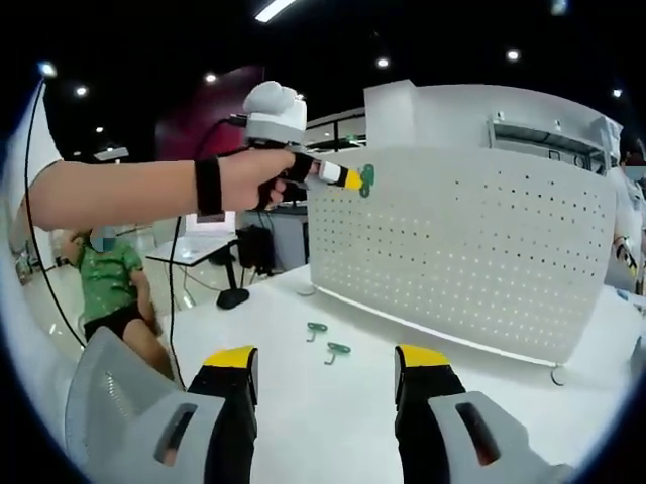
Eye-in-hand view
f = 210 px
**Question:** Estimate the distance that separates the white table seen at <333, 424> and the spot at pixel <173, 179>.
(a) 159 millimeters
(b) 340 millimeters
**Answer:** (b) 340 millimeters

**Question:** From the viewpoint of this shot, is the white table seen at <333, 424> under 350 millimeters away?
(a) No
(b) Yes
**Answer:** (b) Yes

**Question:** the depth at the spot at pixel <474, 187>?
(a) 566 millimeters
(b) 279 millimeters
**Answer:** (b) 279 millimeters

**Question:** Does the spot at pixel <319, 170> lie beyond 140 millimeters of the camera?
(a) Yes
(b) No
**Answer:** (a) Yes

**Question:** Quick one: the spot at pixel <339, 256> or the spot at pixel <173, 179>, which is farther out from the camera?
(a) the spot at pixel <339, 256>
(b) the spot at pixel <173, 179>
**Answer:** (a) the spot at pixel <339, 256>

